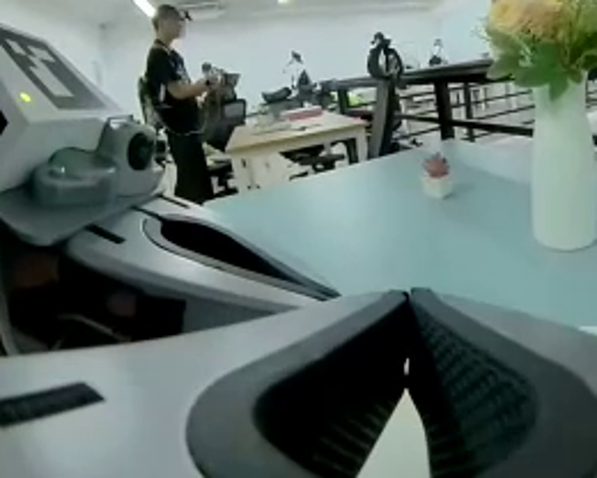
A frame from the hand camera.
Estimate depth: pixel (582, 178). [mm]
about 337 mm
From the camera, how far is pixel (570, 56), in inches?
about 10.2 in
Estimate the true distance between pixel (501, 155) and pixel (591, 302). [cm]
about 60.9 cm
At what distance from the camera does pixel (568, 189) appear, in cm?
about 35.1 cm
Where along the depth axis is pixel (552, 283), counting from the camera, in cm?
about 34.5 cm
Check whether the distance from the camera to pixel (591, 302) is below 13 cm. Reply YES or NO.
NO
